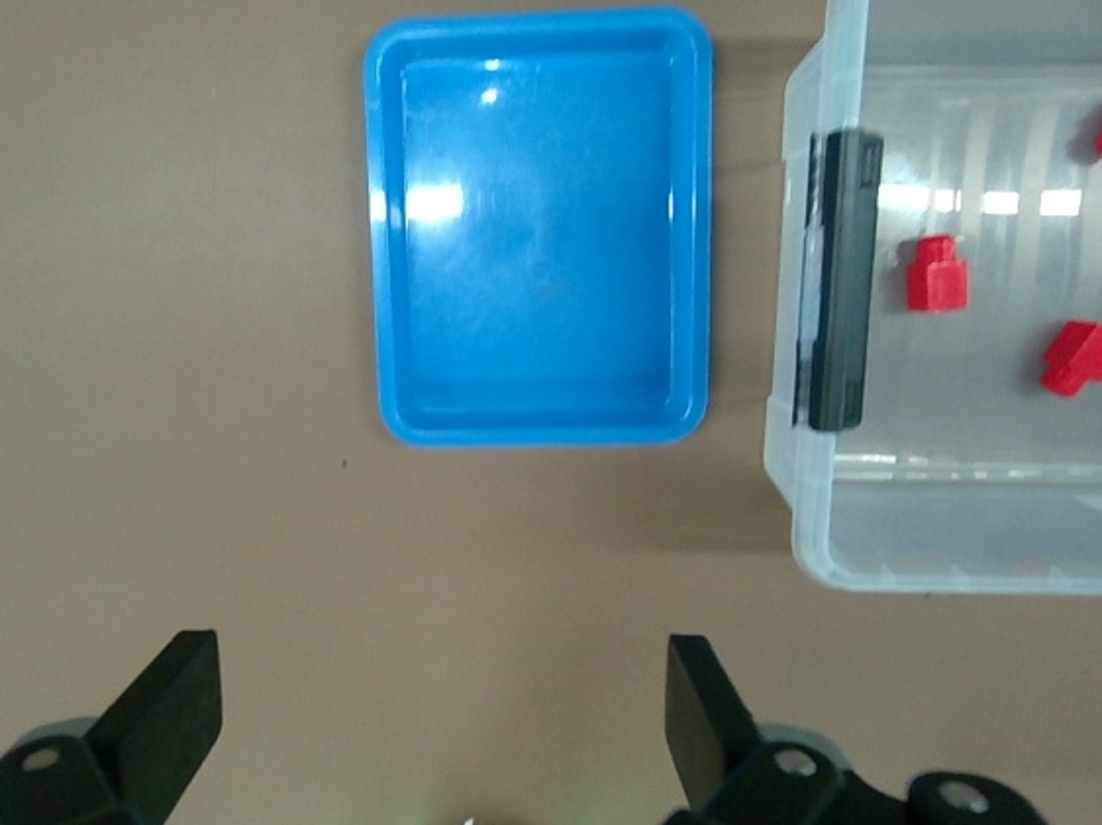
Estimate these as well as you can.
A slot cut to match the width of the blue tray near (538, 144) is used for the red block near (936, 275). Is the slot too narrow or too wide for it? Too wide
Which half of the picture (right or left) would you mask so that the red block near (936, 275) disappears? Right
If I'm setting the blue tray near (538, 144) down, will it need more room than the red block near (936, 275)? Yes
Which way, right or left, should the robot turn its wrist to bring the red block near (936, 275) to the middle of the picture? Right
